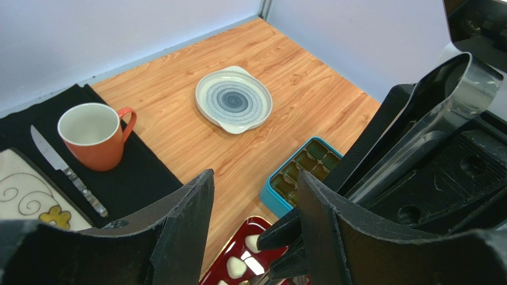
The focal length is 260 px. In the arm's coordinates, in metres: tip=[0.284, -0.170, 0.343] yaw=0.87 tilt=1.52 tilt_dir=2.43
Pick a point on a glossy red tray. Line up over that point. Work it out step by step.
Glossy red tray: pixel (258, 260)
Spot straight below the gripper: (210, 277)
Gap right in the picture ≈ 0.078 m
Gap up in the picture ≈ 0.030 m
Picture right, in the arm's axes = (cos(yaw), sin(yaw)) = (cos(0.87), sin(0.87)) = (0.645, 0.764)
Picture up, in the arm's axes = (-sin(yaw), cos(yaw)) = (-0.764, 0.645)
Move = gap right × picture right + gap up × picture up = 0.078 × (0.645, 0.764) + 0.030 × (-0.764, 0.645) = (0.027, 0.079) m
Goal = tip + move = (0.284, -0.170) + (0.027, 0.079) = (0.311, -0.091) m
Distance to move = √(0.027² + 0.079²) = 0.083 m
Already lined up (within 0.02 m)? 0.083 ≥ 0.02, so no
